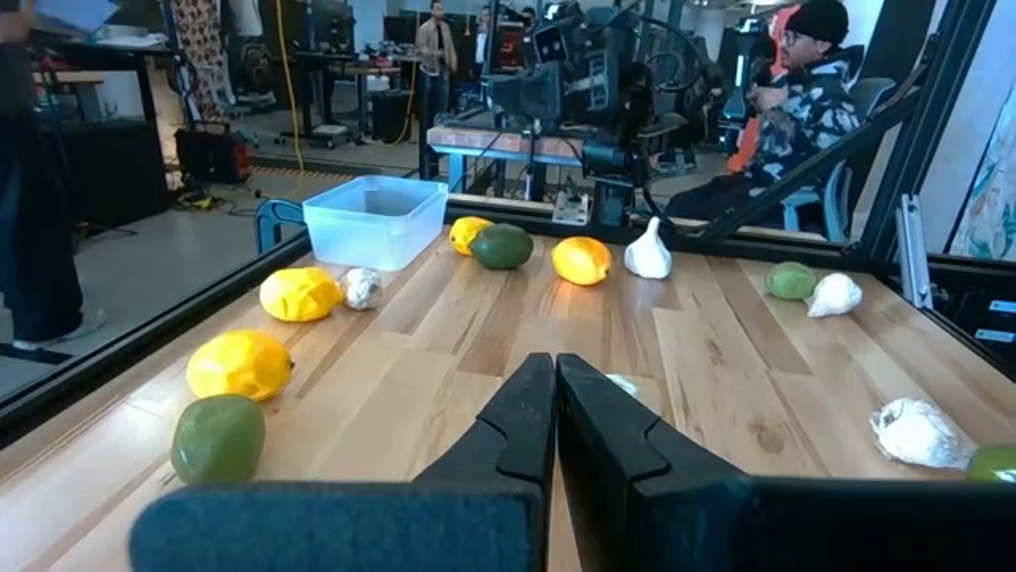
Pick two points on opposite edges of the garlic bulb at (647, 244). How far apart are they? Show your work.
Actual size ≈ 6.3 cm
Opposite edges: (647, 224), (647, 277)
Size in the image = 277 − 224 = 53 px
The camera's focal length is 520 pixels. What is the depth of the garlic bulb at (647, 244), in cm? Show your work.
Depth = focal length × actual size / size in the image = 520 × 6.3 / 53 = 61.8 cm
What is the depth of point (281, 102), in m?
5.106
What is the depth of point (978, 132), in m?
2.717
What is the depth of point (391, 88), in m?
5.543
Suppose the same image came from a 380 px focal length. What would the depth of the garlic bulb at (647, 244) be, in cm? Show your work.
Depth = focal length × actual size / size in the image = 380 × 6.3 / 53 = 45.2 cm
